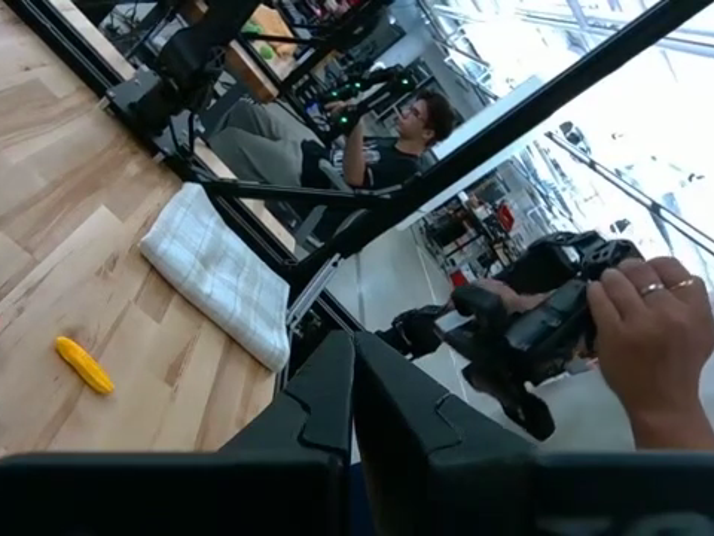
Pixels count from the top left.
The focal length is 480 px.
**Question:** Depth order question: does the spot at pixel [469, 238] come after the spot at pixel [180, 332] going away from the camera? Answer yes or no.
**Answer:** Yes

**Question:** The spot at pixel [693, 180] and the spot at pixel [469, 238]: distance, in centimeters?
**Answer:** They're about 189.6 centimetres apart.

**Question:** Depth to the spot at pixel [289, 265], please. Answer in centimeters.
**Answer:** Depth: 83.6 centimetres.

